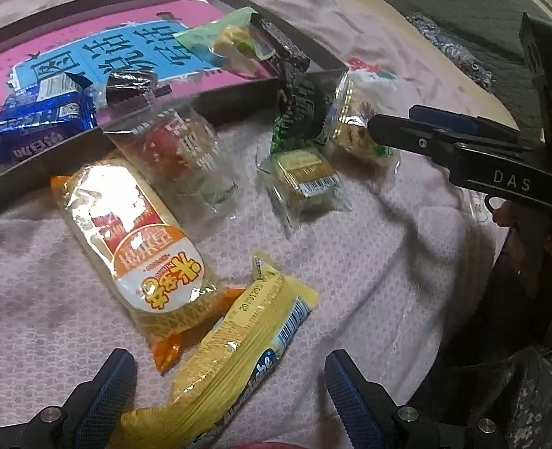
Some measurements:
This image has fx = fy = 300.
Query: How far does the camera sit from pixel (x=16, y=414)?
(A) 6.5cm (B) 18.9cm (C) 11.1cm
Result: (A)
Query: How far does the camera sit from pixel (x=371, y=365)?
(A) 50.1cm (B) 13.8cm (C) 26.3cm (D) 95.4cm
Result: (B)
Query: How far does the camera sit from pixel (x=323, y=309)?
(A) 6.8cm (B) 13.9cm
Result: (B)
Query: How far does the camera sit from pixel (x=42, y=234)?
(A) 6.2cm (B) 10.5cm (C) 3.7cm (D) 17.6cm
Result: (B)
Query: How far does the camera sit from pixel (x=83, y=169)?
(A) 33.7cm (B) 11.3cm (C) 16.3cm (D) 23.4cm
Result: (B)
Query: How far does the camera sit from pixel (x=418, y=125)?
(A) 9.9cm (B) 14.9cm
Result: (B)
